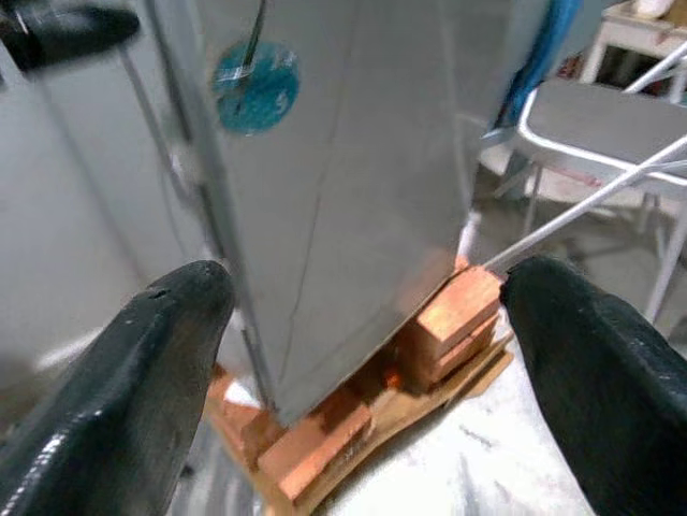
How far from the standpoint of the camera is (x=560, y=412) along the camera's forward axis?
82 mm

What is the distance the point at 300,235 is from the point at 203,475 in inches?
23.38

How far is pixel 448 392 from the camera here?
32.69 inches

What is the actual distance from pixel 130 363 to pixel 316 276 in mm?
428

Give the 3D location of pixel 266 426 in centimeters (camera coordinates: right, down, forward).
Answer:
(-12.1, 28.3, 72.5)

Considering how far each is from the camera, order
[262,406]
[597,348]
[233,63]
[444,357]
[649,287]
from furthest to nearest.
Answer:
[649,287]
[444,357]
[262,406]
[233,63]
[597,348]

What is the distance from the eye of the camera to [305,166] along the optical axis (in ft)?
1.287

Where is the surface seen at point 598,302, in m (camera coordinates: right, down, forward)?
(0.047, 0.009, 0.078)

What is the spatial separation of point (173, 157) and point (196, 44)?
0.361 feet

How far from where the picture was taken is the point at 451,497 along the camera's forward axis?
76.8cm

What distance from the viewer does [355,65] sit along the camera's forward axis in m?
0.377

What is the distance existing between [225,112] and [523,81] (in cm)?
91.0

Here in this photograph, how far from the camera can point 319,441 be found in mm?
766

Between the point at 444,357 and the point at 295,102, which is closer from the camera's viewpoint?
the point at 295,102

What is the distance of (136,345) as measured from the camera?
64 millimetres

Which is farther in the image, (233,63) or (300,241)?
(300,241)

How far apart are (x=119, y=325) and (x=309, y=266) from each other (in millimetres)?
404

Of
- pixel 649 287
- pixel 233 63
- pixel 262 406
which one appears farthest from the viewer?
pixel 649 287

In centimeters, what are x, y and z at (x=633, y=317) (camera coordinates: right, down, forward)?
(5.0, 1.1, 7.3)

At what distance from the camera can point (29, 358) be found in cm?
86.7

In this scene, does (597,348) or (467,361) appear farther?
(467,361)

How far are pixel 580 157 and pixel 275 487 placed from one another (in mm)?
816

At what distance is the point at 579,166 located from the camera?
0.840 meters
